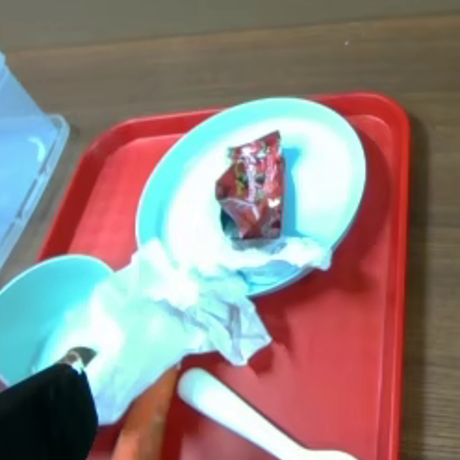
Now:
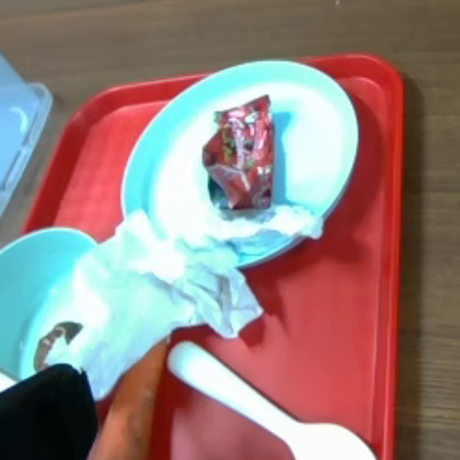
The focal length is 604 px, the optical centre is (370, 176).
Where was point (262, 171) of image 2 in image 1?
[272, 203]
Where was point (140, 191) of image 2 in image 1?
[154, 221]
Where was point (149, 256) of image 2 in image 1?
[163, 284]
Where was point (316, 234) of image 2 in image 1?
[324, 265]
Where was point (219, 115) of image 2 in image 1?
[232, 151]
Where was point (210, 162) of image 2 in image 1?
[223, 195]
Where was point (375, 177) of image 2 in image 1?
[382, 211]
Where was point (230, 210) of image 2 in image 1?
[241, 240]
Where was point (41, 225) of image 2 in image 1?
[57, 252]
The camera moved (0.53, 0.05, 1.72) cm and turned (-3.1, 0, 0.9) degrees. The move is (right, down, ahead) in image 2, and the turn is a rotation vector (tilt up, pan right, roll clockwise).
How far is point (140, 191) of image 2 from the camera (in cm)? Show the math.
In image 1: (154, 221)
Lens distortion: small
With the camera's turn undone = (154, 221) rotated by (3.1, 0, -0.9) degrees = (155, 192)
Disparity in x = 155 − 140 = 15 px
Pixels from centre = 155 − 370 = -215 px
Depth = (focal length × move right − pixels from centre × move ahead) / disparity = (604 × 0.53 − (-215) × 1.72) / 15 = (320.12 − (-369.8)) / 15 = 689.92 / 15 = 46.0 cm
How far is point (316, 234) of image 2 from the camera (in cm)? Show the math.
In image 1: (324, 265)
Lens distortion: small
With the camera's turn undone = (324, 265) rotated by (3.1, 0, -0.9) degrees = (325, 233)
Disparity in x = 325 − 316 = 9 px, too small to triangulate
Depth by eye ≈ 37.2 cm
